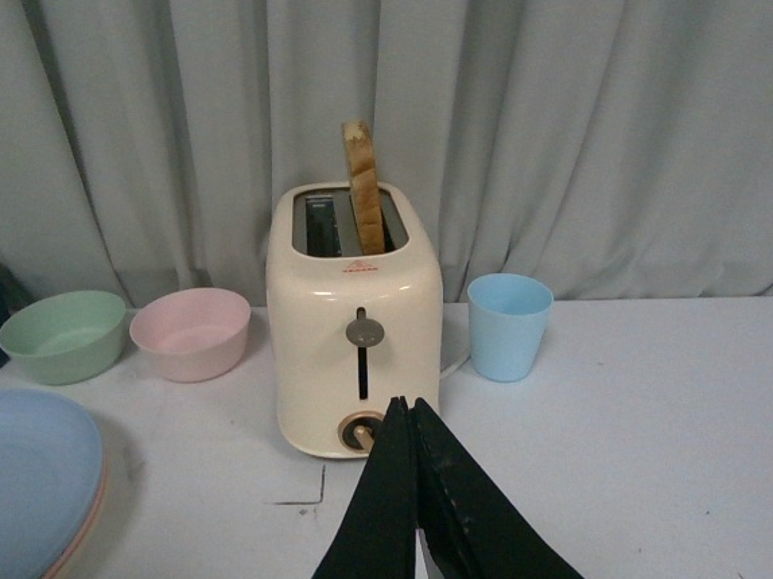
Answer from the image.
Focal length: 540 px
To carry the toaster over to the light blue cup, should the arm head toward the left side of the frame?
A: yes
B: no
B
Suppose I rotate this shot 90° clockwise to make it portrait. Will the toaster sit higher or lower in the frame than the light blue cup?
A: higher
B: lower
A
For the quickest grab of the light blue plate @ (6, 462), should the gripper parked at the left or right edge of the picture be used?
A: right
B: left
B
